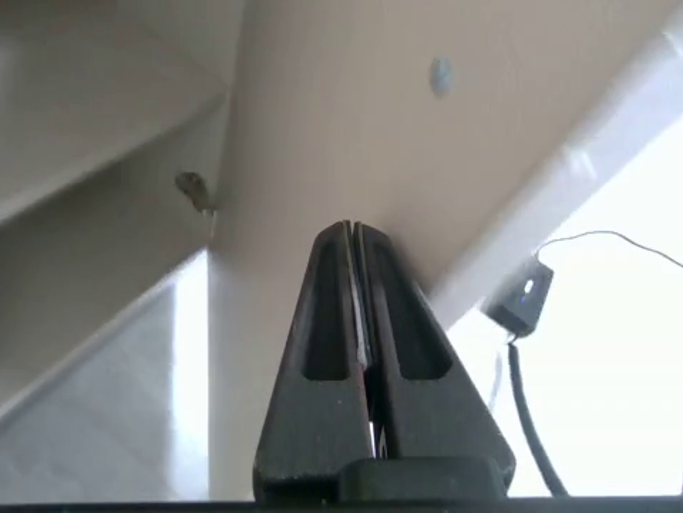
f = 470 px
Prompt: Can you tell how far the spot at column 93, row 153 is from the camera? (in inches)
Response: 15.2 in

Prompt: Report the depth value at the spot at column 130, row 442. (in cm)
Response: 63.5 cm

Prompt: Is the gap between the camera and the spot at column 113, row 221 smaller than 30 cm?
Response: no

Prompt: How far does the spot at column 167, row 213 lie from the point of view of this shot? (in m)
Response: 0.701 m

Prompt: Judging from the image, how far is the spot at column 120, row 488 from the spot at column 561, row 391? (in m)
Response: 0.827 m

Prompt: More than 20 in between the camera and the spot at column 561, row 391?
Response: yes

